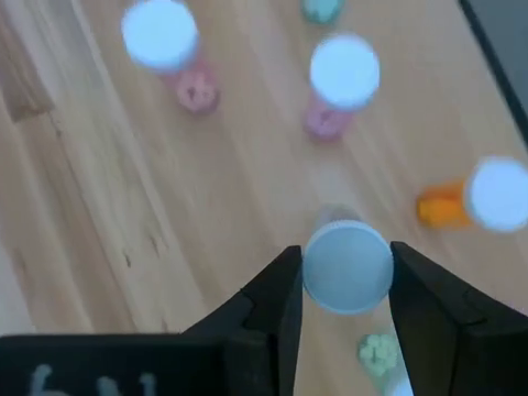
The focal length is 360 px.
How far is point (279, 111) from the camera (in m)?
0.187
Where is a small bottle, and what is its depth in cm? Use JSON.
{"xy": [348, 265], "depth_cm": 9.5}
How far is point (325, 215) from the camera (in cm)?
18.4
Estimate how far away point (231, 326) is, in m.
0.060
